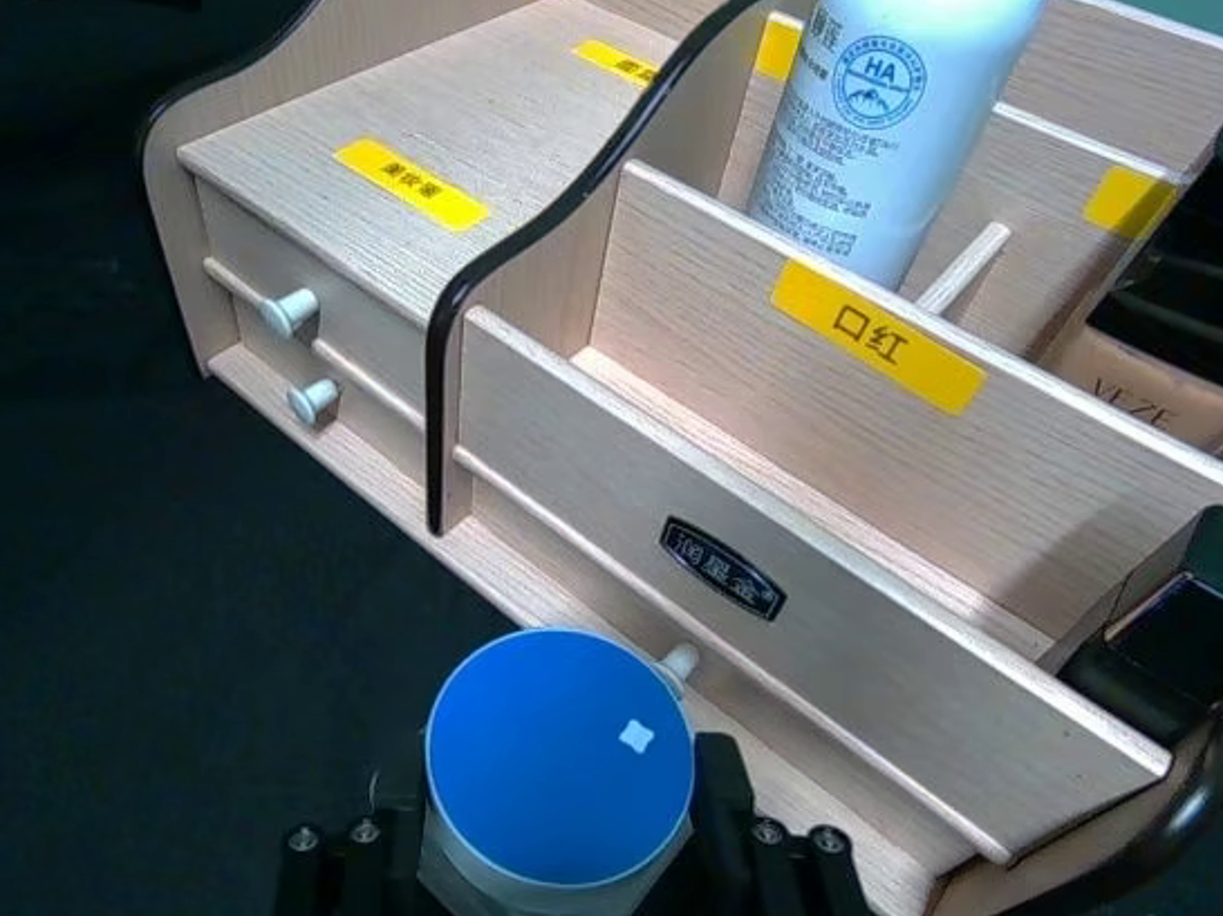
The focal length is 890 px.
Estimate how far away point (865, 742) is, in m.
0.191
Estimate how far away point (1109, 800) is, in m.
0.152
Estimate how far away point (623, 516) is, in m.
0.206
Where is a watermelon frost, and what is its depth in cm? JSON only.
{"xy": [556, 767], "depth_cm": 15.0}
